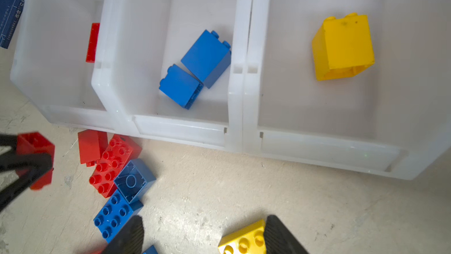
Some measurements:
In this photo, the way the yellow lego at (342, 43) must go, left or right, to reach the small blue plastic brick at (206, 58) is left.
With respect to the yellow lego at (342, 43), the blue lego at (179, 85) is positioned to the left in the frame.
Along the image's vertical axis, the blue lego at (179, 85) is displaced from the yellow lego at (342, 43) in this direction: down.
